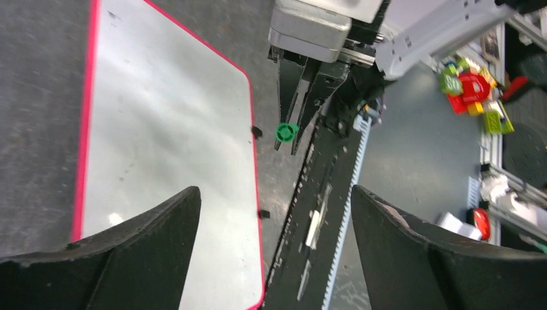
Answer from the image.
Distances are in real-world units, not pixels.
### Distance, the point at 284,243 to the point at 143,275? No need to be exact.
About 0.46 meters

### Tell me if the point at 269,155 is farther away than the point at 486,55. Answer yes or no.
No

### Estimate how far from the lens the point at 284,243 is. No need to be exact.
About 0.52 meters

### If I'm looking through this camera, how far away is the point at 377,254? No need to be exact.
About 0.11 meters

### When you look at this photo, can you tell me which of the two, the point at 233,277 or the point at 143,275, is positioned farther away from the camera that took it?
The point at 233,277

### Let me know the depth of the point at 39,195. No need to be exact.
About 0.41 meters

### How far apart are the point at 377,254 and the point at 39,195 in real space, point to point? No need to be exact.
About 0.49 meters

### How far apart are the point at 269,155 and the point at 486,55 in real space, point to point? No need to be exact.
About 0.88 meters

